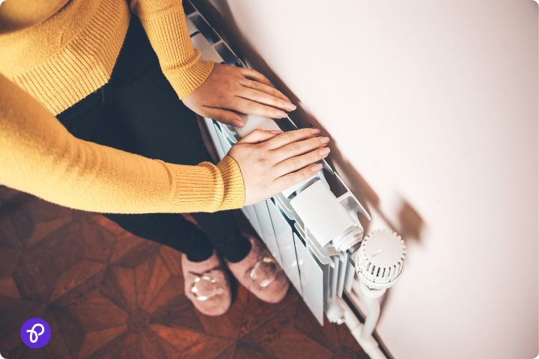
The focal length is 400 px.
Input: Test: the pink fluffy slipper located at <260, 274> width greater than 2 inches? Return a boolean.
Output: true
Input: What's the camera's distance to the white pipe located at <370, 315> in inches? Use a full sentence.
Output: From where the picture was taken, the white pipe located at <370, 315> is about 29.1 inches away.
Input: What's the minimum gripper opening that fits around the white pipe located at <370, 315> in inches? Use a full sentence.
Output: Width-wise, the white pipe located at <370, 315> comes in at 0.9 inches.
